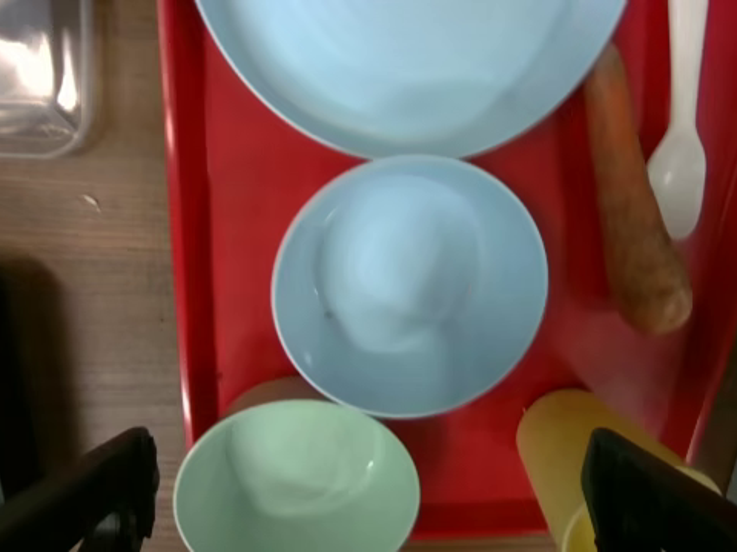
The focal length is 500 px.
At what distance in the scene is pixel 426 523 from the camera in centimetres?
29.8

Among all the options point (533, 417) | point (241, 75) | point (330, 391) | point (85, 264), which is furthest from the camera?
point (533, 417)

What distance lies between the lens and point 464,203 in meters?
0.238

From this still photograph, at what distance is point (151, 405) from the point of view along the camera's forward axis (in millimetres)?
272

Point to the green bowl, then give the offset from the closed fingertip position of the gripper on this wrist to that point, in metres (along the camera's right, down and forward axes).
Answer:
[298, 483], offset (-0.041, 0.088, 0.196)

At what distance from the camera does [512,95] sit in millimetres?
229

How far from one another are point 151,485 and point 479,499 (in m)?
0.263

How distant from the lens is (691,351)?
288mm

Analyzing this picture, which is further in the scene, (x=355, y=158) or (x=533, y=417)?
(x=533, y=417)

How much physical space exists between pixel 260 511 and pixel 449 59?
10.37 inches

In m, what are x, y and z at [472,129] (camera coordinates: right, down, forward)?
(0.048, -0.067, 0.229)

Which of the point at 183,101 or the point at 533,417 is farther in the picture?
the point at 533,417

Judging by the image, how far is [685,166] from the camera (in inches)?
9.61

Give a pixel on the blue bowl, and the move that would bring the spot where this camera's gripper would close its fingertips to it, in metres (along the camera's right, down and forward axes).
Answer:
[412, 284], offset (0.022, -0.030, 0.163)

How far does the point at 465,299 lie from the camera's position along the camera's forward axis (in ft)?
0.850

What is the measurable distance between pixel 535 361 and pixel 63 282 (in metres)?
0.252

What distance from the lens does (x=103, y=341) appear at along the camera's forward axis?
25.8 centimetres

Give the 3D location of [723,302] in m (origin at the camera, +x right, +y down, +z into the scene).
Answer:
(0.198, 0.015, 0.273)

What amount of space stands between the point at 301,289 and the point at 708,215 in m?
0.220
